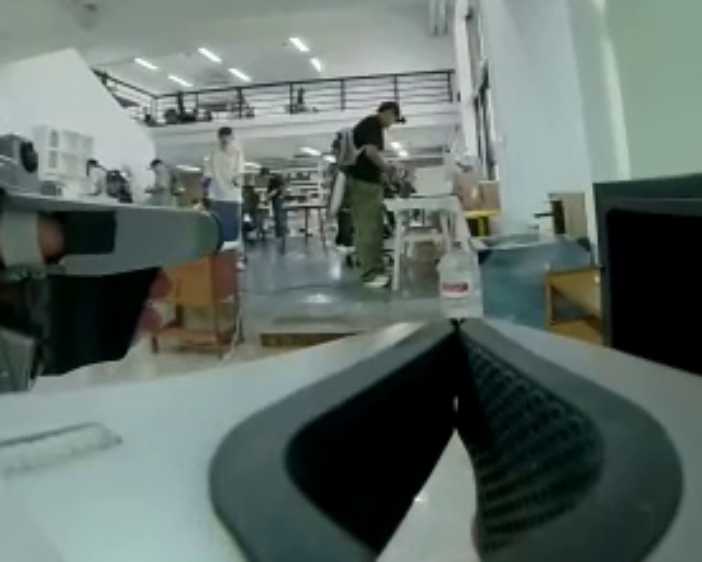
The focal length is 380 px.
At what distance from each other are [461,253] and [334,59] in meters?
3.922

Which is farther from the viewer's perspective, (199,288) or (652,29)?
(199,288)

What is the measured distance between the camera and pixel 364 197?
318.4 centimetres

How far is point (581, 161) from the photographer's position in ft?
4.816

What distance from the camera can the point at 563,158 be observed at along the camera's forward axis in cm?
167.8

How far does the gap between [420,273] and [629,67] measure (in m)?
2.481

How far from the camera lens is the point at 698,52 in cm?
72.0

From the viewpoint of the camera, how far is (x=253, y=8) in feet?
8.479

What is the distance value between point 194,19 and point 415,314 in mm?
2890

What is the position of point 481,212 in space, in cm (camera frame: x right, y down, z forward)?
(125.3, -62.5, 358.4)

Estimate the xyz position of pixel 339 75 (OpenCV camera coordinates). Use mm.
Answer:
(-286, -2884, 5075)

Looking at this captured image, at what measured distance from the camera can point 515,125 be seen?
8.494 ft

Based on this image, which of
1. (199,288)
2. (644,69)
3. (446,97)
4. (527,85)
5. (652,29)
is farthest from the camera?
(446,97)

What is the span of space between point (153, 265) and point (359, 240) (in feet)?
10.321

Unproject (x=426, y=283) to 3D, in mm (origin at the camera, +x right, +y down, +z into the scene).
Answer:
(595, 34, 3181)

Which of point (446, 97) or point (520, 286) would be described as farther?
point (446, 97)

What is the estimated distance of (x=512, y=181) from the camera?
293.8cm

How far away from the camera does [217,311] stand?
9.325ft

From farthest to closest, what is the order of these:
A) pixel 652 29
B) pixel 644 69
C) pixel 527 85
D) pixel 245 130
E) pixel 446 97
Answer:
1. pixel 245 130
2. pixel 446 97
3. pixel 527 85
4. pixel 644 69
5. pixel 652 29

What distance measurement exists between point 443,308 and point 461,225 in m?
0.641

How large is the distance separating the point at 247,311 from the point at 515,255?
2.178m

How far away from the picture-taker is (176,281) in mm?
2811
